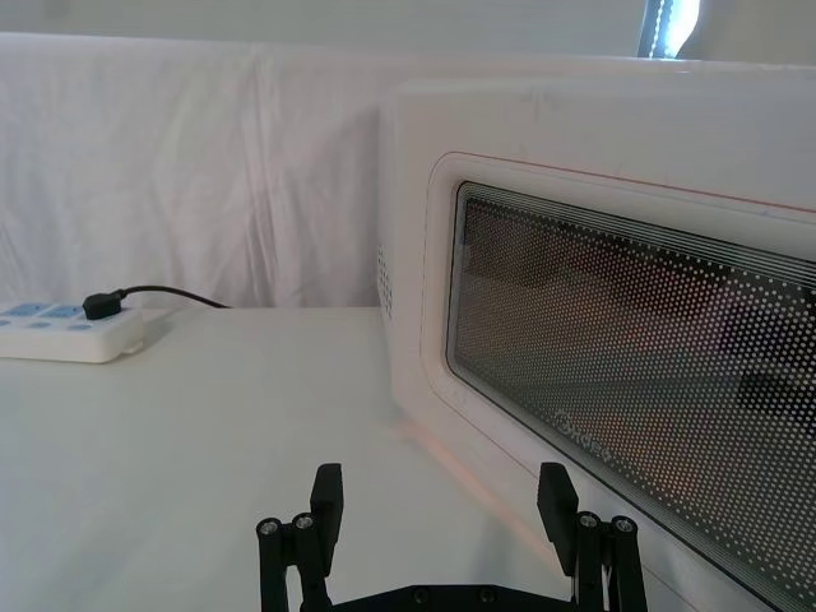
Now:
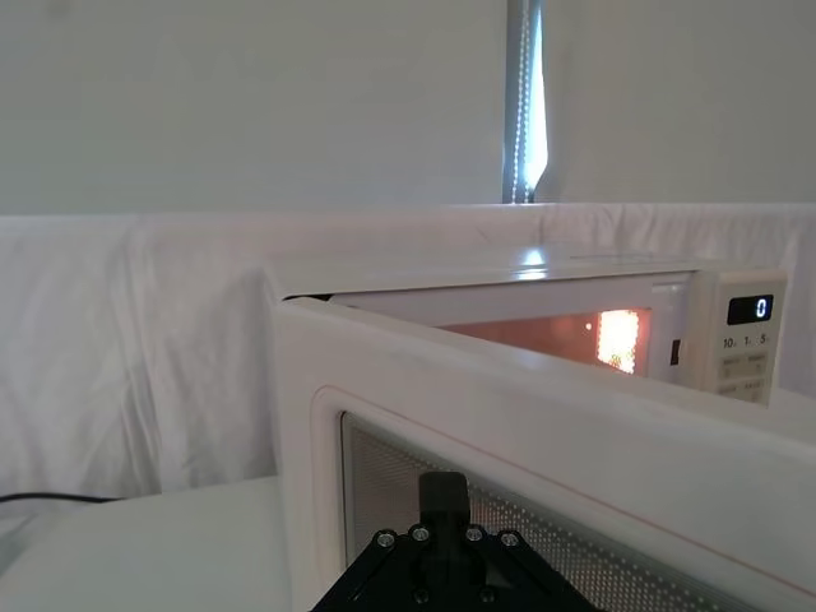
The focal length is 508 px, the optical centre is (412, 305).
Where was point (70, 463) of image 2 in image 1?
[203, 275]
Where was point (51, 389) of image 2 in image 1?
[189, 206]
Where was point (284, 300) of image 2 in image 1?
[407, 86]
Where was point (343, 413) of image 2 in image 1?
[461, 184]
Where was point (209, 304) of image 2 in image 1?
[327, 138]
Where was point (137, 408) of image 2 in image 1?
[259, 233]
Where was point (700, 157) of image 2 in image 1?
out of view
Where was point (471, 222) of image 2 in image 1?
[598, 73]
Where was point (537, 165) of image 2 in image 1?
[684, 24]
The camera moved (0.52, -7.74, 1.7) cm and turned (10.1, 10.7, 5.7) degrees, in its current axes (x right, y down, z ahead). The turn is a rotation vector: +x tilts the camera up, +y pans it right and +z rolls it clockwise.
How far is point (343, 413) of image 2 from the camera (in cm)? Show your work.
Same point in image 1: (461, 184)
Lens distortion: small
Corrected for the turn = (461, 184) rotated by (-10.1, -10.7, -5.7) degrees = (358, 276)
Parallax in y = 276 − 413 = -137 px
Pixels from centre = 276 − 305 = -29 px
Depth = (focal length × move down − pixels from centre × move ahead) ÷ parallax = (508 × (-7.74) − (-29) × 1.7) ÷ (-137) = (-3931.92 − (-49.3)) ÷ (-137) = -3882.62 ÷ (-137) = 28.3 cm
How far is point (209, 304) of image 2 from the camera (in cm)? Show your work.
Same point in image 1: (327, 138)
Lens distortion: small
Corrected for the turn = (327, 138) rotated by (-10.1, -10.7, -5.7) degrees = (218, 241)
Parallax in y = 241 − 304 = -63 px
Pixels from centre = 241 − 305 = -64 px
Depth = (focal length × move down − pixels from centre × move ahead) ÷ parallax = (508 × (-7.74) − (-64) × 1.7) ÷ (-63) = (-3931.92 − (-108.8)) ÷ (-63) = -3823.12 ÷ (-63) = 60.7 cm
